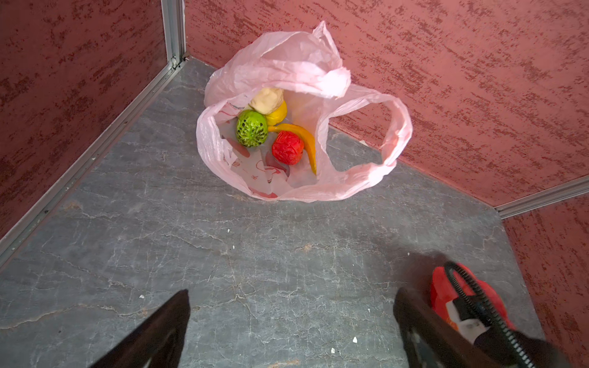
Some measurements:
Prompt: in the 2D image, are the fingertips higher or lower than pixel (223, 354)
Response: In the 2D image, the fingertips appear higher than pixel (223, 354).

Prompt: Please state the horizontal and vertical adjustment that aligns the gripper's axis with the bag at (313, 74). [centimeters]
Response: You'd move 1.6 cm to the right and 8.6 cm up.

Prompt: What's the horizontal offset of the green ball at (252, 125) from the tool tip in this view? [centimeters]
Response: 7.6 cm to the left, more or less.

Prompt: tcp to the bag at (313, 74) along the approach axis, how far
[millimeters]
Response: Approximately 87 mm.

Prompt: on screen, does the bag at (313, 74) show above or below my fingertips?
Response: In the frame, the bag at (313, 74) is above the fingertips.

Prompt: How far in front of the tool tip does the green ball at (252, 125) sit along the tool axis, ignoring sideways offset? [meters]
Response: About 0.369 m, forward only.

